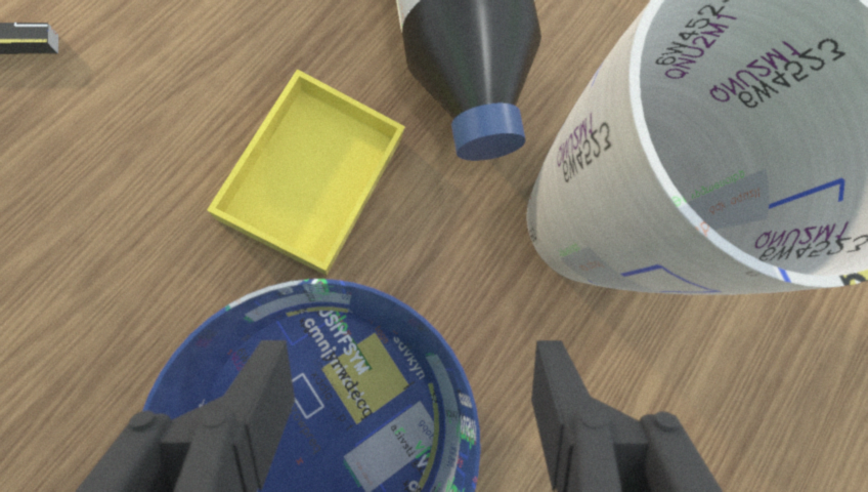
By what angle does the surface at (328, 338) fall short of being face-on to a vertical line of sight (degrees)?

0

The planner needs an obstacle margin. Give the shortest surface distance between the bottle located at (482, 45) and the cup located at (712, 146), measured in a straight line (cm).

1

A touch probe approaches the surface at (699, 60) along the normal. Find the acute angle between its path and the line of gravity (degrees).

84

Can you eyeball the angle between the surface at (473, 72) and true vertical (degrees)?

52

